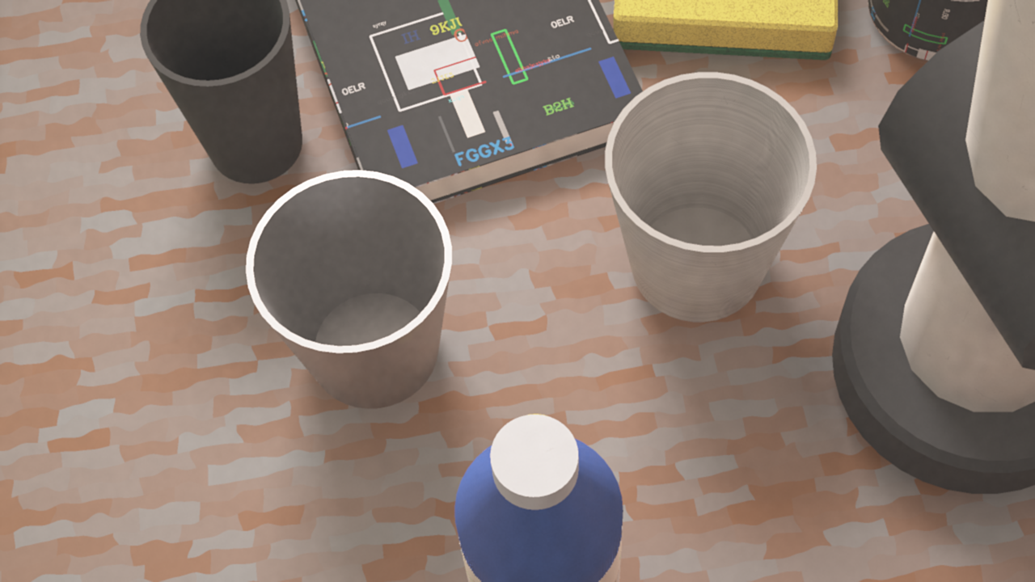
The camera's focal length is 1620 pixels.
Has the bottle at pixel (x=539, y=508) got more than 1.1 m of space between it and the camera?
A) Yes B) No
B) No
Roughly how far is the spot at pixel (x=723, y=578) from the spot at pixel (x=387, y=279) in the actual scene?
A) 0.21 m B) 0.40 m C) 1.41 m D) 0.75 m
A) 0.21 m
What distance is the spot at pixel (x=917, y=238) from the camera at?
A) 0.75 m B) 0.39 m
A) 0.75 m
